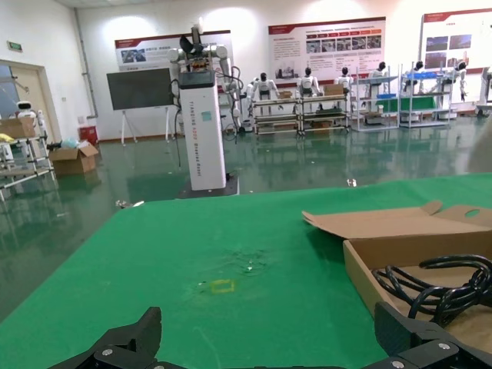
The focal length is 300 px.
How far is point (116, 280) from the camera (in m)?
0.544
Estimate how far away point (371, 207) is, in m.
0.762
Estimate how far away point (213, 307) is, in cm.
45.3
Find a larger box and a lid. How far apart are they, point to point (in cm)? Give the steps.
Larger box: at (18, 127), depth ≈ 430.4 cm
Lid: at (424, 219), depth ≈ 62.3 cm
Offset in the image plane ≈ 374.2 cm
Depth offset = 430.4 - 62.3 = 368.1 cm
Distance = sqrt(offset in the image plane^2 + depth offset^2) = sqrt(374.2^2 + 368.1^2) = 524.9 cm
